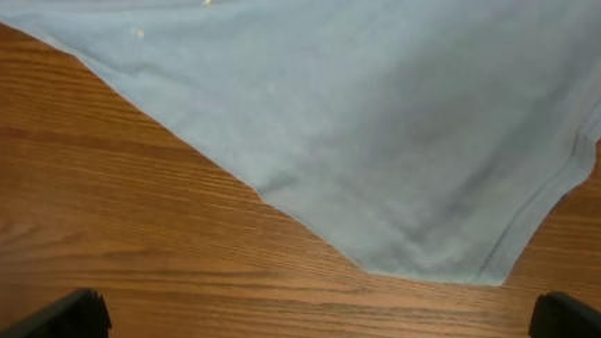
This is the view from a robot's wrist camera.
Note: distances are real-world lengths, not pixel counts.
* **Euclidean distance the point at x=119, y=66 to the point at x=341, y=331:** 26.0 cm.
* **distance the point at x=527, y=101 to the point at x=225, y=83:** 19.3 cm.
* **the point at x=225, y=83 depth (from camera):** 31.4 cm.
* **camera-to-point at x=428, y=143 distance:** 28.1 cm.
